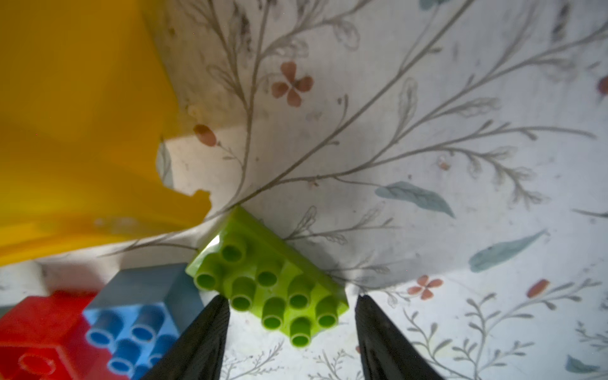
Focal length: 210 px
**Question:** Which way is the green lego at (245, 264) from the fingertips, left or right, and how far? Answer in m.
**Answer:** 0.019 meters to the left

